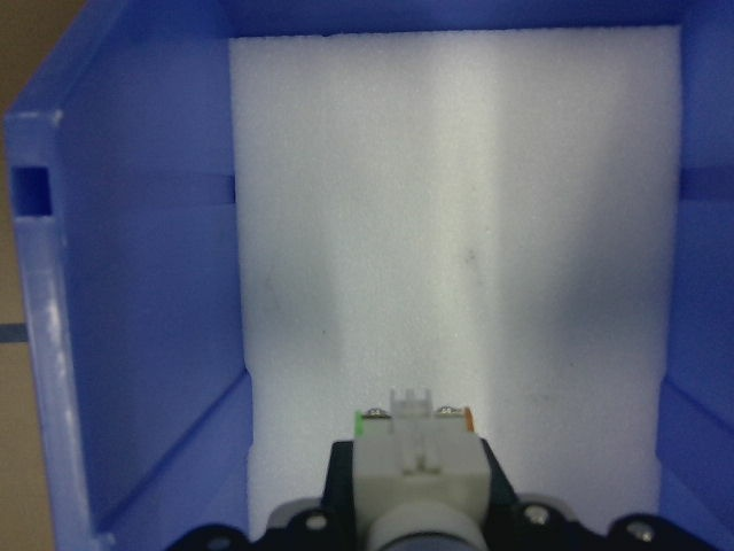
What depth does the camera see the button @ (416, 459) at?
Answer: approximately 13.0 cm
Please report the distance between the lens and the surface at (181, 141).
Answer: approximately 18.2 cm
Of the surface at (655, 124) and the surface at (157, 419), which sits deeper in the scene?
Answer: the surface at (655, 124)
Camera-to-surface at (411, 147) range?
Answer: approximately 23.1 cm
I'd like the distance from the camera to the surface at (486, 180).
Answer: approximately 23.1 cm
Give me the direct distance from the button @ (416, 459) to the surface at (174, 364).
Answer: approximately 9.1 cm
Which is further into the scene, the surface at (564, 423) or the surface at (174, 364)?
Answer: the surface at (564, 423)
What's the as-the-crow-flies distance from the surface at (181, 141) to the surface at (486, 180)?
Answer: approximately 12.5 cm
